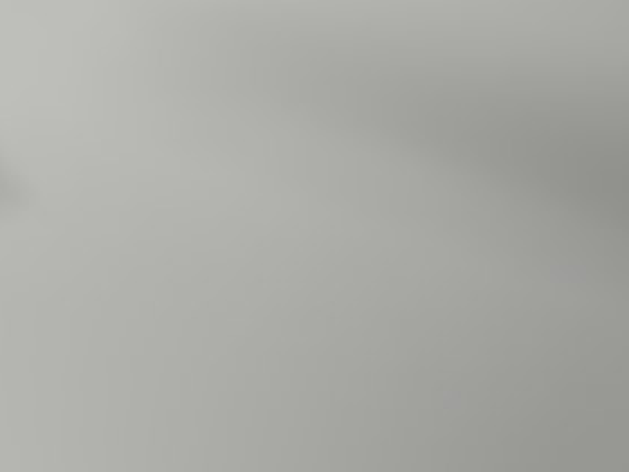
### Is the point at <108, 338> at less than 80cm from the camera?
yes

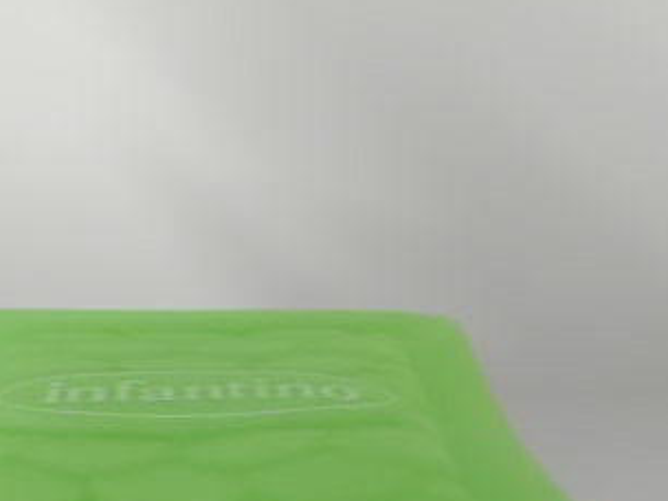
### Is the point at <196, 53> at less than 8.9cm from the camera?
no

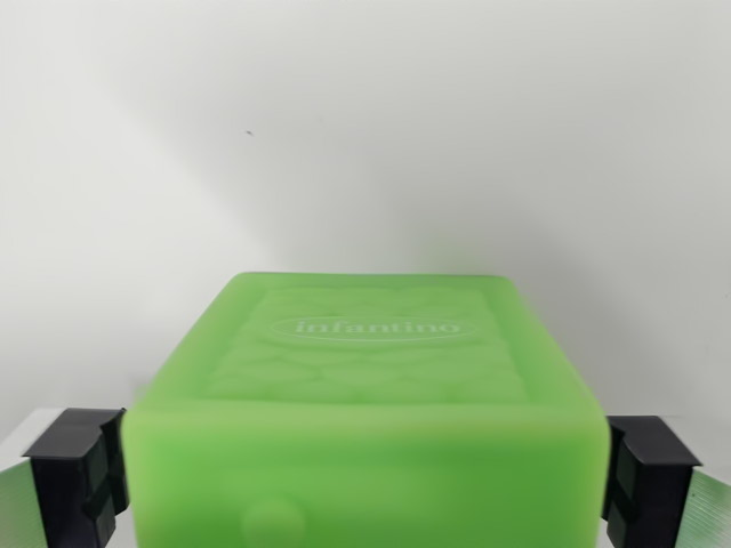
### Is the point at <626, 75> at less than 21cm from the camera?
yes

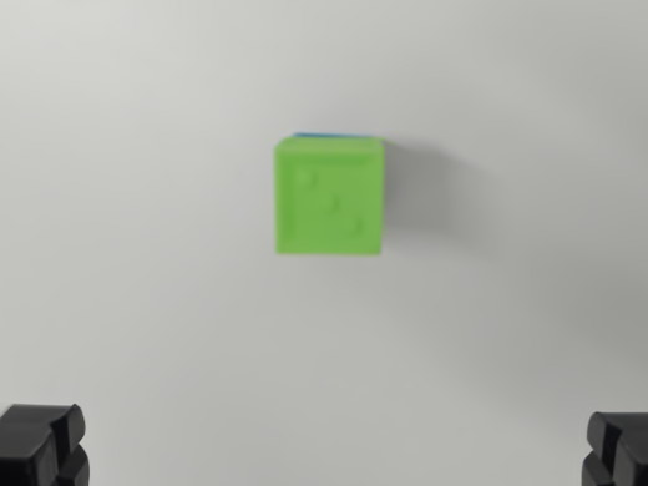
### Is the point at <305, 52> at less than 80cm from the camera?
yes

